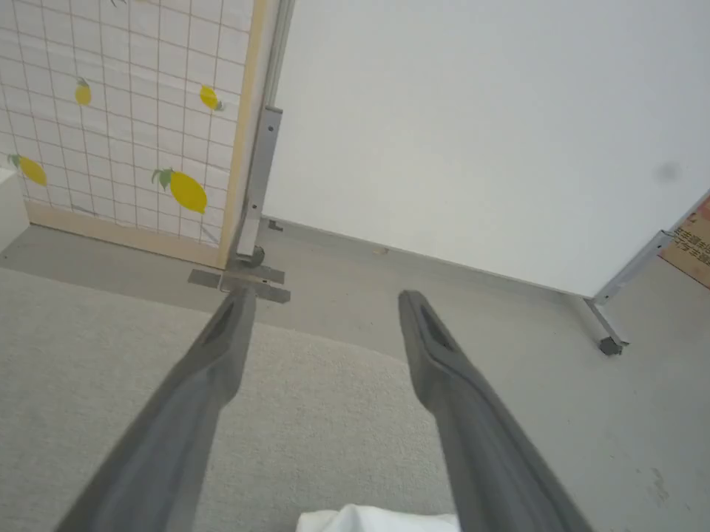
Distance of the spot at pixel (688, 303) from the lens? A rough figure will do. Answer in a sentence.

Measured from the camera, the spot at pixel (688, 303) is 64 inches away.

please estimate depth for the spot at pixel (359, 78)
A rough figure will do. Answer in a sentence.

Judging by eye, the spot at pixel (359, 78) is 32 inches from the camera.

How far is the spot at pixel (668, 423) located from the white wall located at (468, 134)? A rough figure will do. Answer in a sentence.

As the crow flies, the spot at pixel (668, 423) to the white wall located at (468, 134) is 36 inches.

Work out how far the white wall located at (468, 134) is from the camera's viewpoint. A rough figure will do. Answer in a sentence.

From where the picture was taken, the white wall located at (468, 134) is about 36 inches away.

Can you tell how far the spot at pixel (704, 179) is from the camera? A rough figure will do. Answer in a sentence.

The estimated depth of the spot at pixel (704, 179) from the camera is 40 inches.

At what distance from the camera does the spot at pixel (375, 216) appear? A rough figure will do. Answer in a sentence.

The spot at pixel (375, 216) sits 41 inches from the camera.

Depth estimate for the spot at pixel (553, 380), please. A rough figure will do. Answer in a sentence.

The distance from the camera to the spot at pixel (553, 380) is 40 inches.

